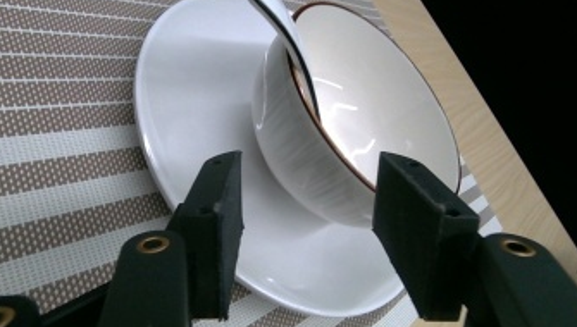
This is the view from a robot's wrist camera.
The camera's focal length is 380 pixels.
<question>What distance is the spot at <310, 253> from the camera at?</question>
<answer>192mm.</answer>
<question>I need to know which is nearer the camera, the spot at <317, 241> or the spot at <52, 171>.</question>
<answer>The spot at <52, 171>.</answer>
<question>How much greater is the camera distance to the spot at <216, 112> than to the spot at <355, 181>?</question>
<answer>59mm.</answer>
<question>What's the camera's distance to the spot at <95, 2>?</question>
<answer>185mm.</answer>
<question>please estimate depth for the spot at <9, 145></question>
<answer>134mm.</answer>
